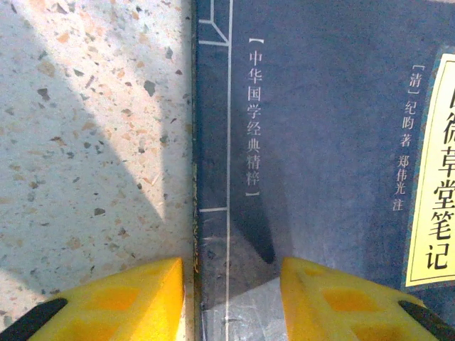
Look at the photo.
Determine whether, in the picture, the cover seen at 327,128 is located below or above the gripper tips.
Above.
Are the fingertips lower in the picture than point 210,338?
No.
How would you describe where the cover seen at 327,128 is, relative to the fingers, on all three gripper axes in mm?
31 mm to the right, then 44 mm up, then 21 mm forward.
